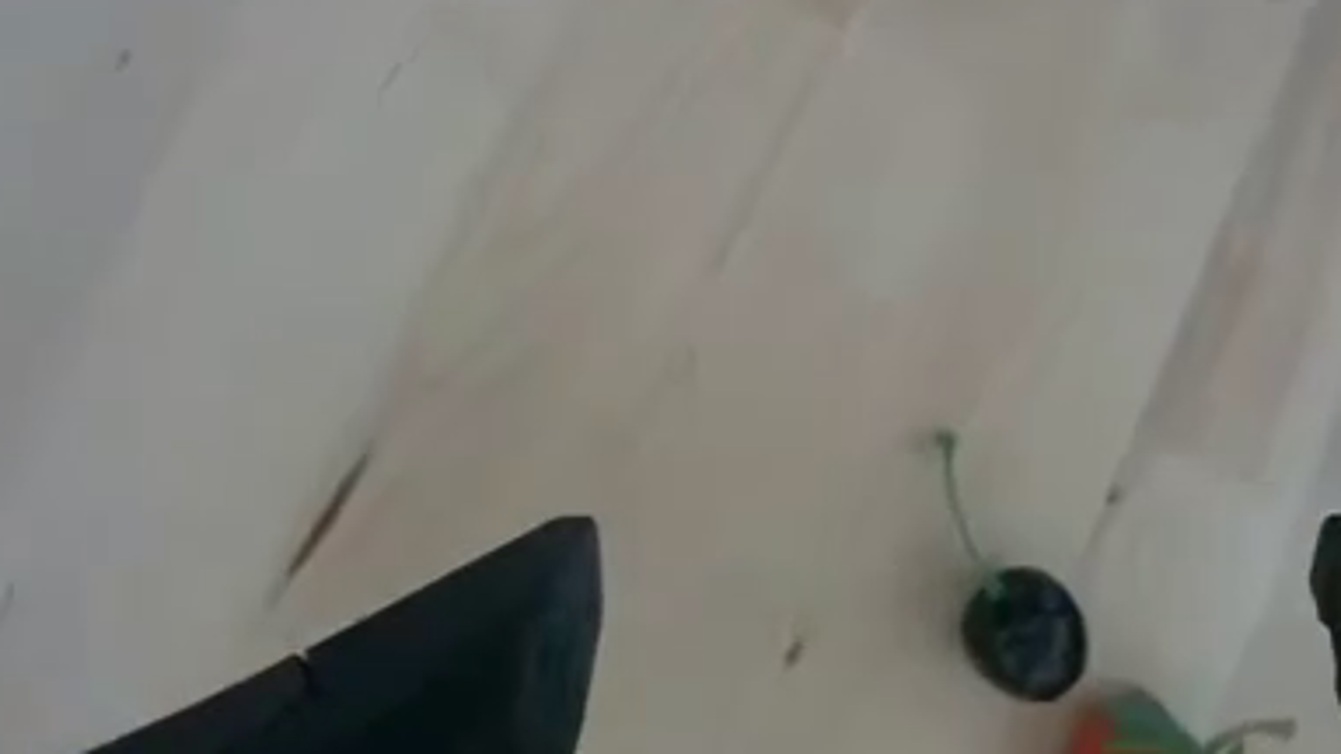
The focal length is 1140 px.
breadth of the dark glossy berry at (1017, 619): 2.4 centimeters
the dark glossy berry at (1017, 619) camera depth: 20.9 centimeters
